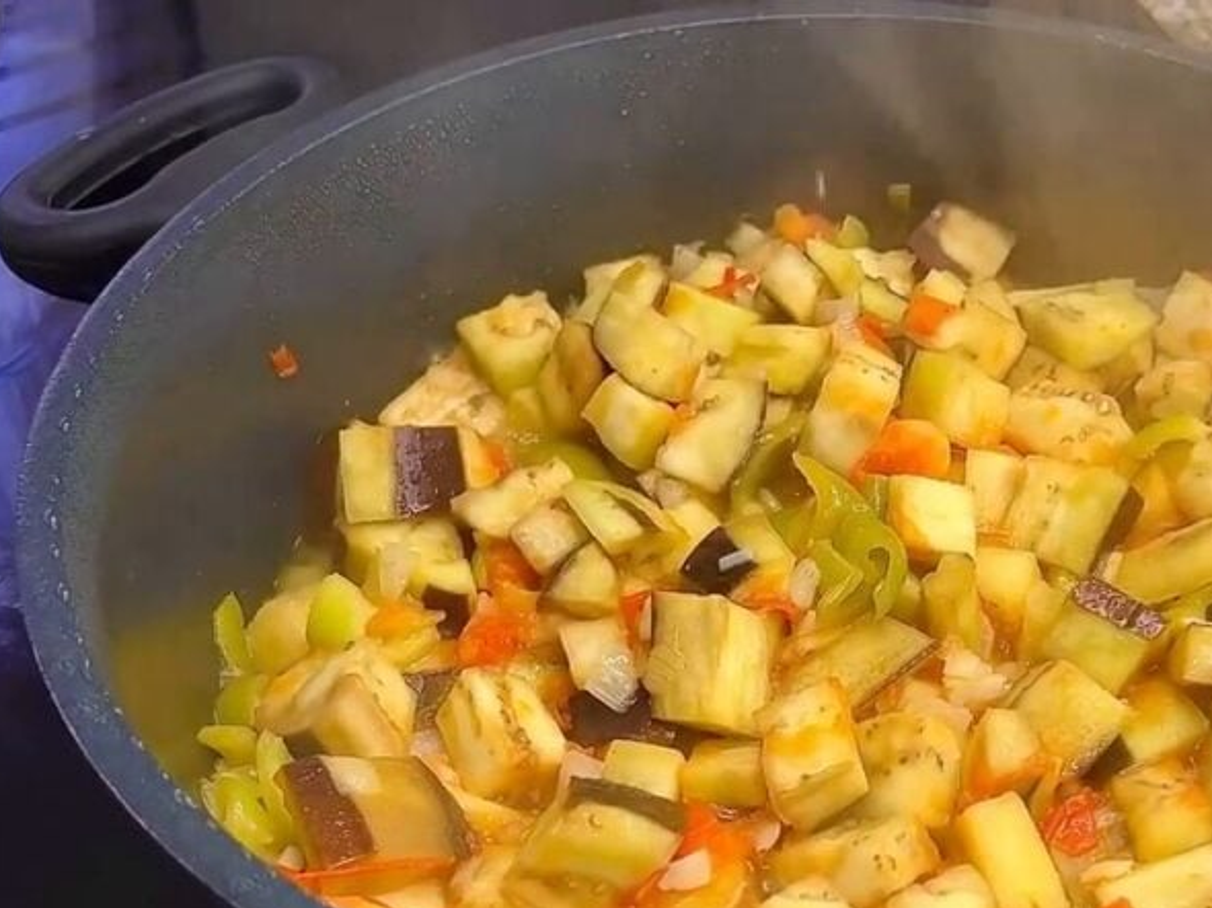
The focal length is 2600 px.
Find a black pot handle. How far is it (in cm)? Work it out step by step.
Location: (146, 167)
Endpoints: (7, 259), (319, 62)
Size in pixels = sqrt((319 - 7)**2 + (259 - 62)**2) = 369 px
True size ~ 6.9 cm
Distance = focal length * true size / size in pixels = 2600 * 6.9 / 369 = 48.6 cm
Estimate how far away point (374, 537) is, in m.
0.49
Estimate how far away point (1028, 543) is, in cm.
47.6
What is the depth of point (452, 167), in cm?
49.9
